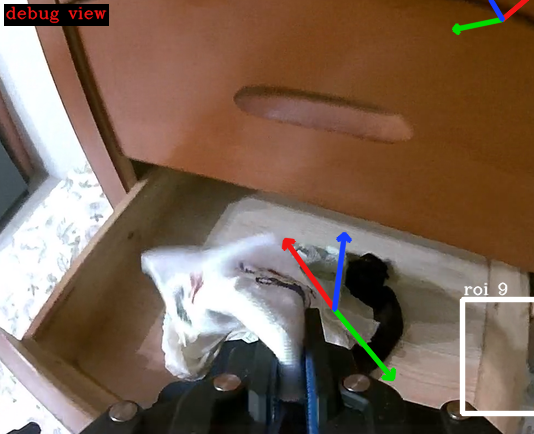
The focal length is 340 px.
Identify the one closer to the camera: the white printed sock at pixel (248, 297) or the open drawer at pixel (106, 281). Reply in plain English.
That's the white printed sock.
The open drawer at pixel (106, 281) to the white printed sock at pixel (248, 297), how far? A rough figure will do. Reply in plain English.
It comes to 23 centimetres.
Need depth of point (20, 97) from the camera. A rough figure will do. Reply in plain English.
107 centimetres, roughly.
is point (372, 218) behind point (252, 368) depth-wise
yes
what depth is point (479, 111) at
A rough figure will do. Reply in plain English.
Estimated at 13 centimetres.
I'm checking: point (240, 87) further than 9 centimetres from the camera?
yes
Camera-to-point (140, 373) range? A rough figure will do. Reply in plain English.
About 26 centimetres.
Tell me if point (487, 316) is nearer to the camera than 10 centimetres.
no
